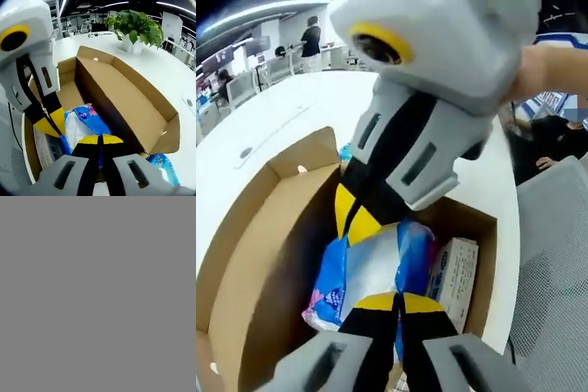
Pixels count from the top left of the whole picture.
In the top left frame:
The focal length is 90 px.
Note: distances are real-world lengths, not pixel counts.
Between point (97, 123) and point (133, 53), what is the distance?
1.677ft

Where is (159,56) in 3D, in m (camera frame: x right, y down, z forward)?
(0.446, -0.300, 0.460)

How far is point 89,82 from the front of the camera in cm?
18.4

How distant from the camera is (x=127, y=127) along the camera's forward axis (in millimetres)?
101

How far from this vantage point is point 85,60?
233mm

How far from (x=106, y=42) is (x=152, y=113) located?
729mm

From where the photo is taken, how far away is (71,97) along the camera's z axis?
25.0 centimetres

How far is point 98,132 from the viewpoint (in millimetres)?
130

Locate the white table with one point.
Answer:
(181, 81)

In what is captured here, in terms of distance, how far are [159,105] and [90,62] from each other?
23.2 cm

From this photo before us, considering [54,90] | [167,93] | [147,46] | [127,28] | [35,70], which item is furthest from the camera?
[147,46]

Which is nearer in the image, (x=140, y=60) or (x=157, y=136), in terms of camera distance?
(x=157, y=136)

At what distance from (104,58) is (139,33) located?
0.27m

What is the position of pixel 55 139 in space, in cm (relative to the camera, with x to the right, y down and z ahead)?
(-8.5, 8.3, 14.1)

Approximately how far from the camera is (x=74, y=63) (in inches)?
9.93

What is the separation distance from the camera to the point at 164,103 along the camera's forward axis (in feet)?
0.57

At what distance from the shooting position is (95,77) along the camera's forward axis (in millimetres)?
167

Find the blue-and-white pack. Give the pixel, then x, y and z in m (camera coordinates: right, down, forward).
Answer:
[81,126], at (-0.028, 0.050, 0.142)

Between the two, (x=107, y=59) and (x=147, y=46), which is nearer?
(x=107, y=59)
